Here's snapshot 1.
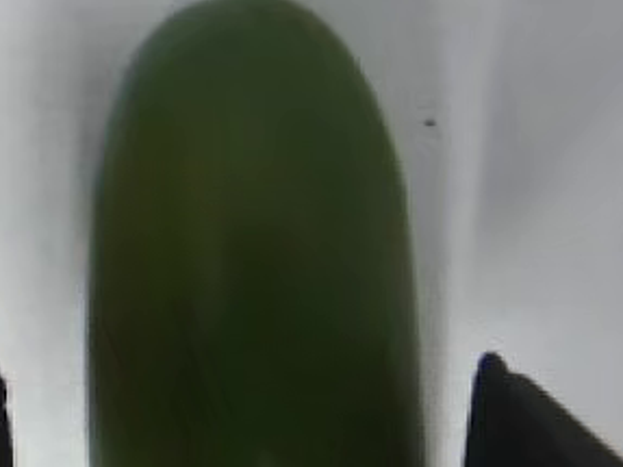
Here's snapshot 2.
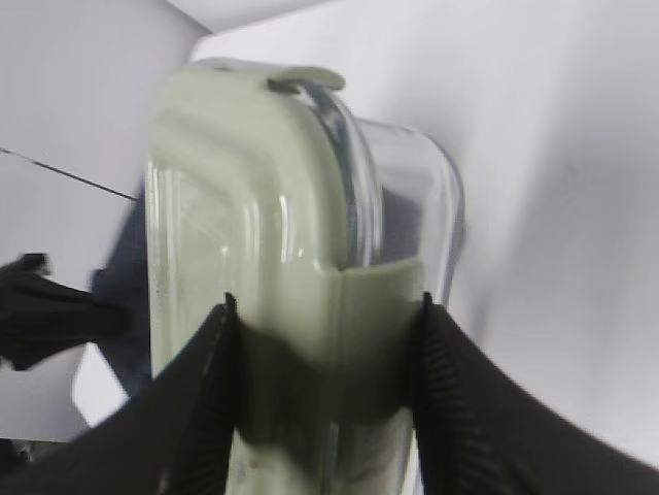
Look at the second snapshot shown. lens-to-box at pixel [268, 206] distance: 10 centimeters
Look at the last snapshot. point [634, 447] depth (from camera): 26 centimeters
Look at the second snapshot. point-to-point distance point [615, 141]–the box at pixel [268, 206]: 30 centimeters
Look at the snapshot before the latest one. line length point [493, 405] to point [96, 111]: 7 centimeters
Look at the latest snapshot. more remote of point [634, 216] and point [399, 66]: Point [399, 66]
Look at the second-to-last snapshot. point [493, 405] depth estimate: 11 centimeters
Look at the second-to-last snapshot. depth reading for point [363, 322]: 12 centimeters
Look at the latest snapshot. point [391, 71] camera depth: 49 centimeters
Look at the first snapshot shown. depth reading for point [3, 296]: 16 centimeters
